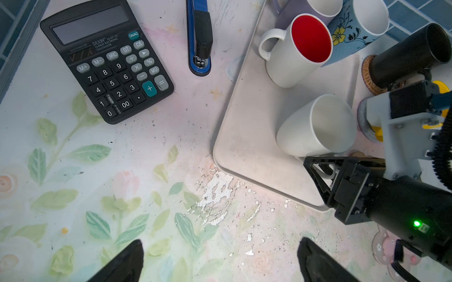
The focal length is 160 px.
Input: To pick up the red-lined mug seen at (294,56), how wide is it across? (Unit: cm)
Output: roughly 7.9 centimeters
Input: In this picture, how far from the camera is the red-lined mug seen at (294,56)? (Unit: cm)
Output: roughly 26.0 centimeters
